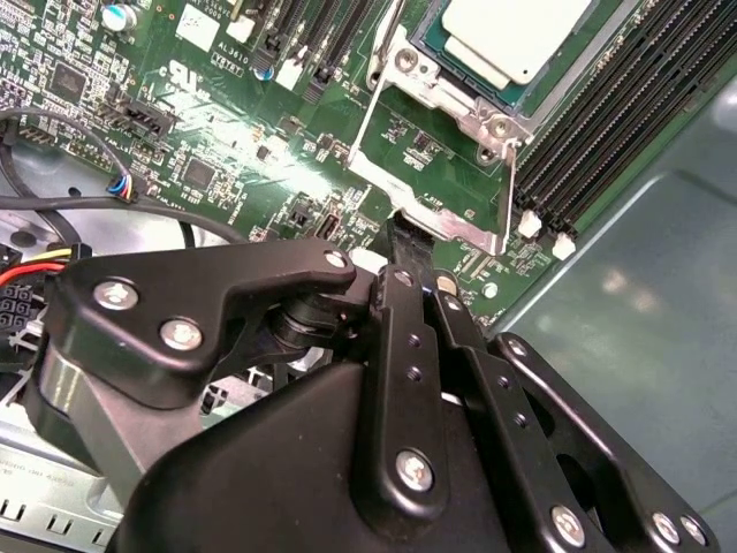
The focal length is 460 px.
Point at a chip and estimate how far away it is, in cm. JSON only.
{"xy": [67, 83], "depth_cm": 17.8}
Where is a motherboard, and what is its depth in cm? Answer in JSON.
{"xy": [495, 120], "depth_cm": 18.1}
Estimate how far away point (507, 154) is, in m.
0.191
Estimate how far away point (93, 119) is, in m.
0.185
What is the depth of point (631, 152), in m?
0.192
